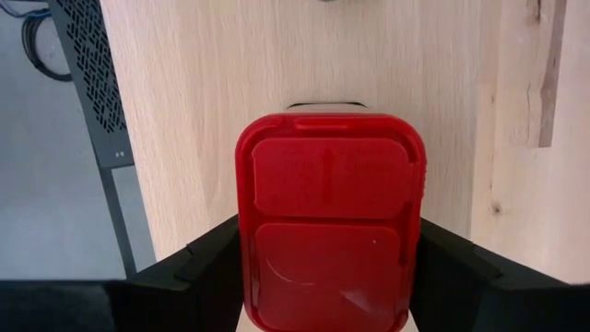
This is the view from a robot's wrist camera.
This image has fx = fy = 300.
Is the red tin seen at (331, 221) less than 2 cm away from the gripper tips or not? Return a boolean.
False

